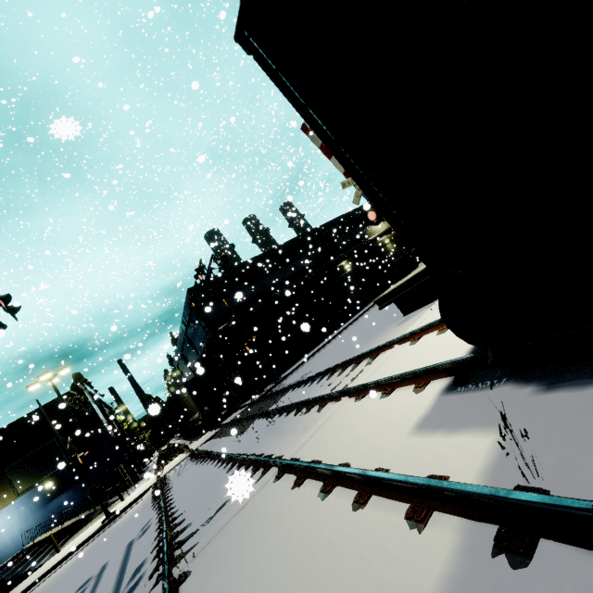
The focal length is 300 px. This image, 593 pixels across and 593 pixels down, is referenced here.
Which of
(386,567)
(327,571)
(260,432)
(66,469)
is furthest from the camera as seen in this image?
(66,469)

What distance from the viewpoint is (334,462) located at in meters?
4.06

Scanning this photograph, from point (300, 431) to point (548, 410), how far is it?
18.1 ft

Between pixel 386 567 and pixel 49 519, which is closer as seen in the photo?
pixel 386 567

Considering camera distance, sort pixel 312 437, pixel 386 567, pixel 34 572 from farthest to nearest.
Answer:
pixel 34 572, pixel 312 437, pixel 386 567

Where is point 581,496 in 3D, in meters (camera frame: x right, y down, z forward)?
(1.60, 1.12, 1.66)

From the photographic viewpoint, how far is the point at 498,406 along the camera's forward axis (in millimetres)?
2834

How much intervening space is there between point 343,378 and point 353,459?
199 inches

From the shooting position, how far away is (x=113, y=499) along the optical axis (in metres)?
24.8

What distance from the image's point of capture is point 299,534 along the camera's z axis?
3131 mm

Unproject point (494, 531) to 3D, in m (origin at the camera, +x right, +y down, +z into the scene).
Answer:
(1.20, 1.43, 1.80)

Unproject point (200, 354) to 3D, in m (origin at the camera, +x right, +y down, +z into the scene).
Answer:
(-9.15, 5.53, 28.30)

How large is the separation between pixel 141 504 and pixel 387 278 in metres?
31.8

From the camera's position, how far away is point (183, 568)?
4223 mm

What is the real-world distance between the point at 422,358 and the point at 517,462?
3.56 meters

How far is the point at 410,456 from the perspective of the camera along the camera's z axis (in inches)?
121

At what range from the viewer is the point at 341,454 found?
4148mm

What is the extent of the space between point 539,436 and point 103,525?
20.7m

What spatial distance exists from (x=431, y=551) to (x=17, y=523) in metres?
36.4

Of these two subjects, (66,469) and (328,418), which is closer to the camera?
(328,418)

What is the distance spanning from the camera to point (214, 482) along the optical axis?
8008mm

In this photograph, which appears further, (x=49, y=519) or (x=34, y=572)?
(x=49, y=519)

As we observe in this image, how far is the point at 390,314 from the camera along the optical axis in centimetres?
1591
